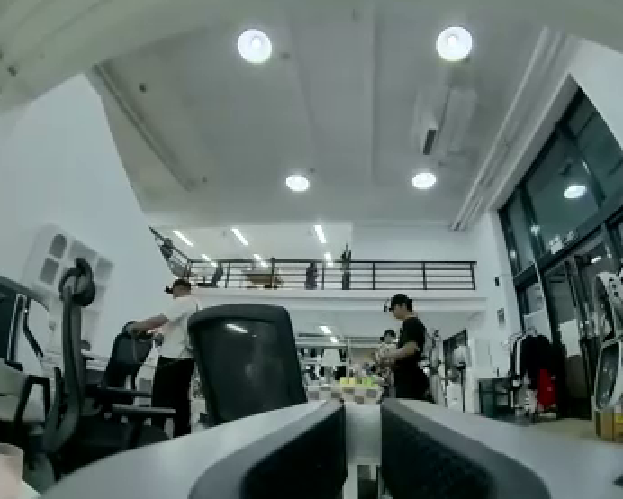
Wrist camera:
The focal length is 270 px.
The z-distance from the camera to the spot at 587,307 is 2.57m.
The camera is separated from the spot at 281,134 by 5.85m.
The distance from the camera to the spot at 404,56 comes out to 4.04m.
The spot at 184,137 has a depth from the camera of 6.02m.
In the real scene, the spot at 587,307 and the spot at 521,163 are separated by 2.87m, point to point.
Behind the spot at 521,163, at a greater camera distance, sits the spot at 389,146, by 1.71m.
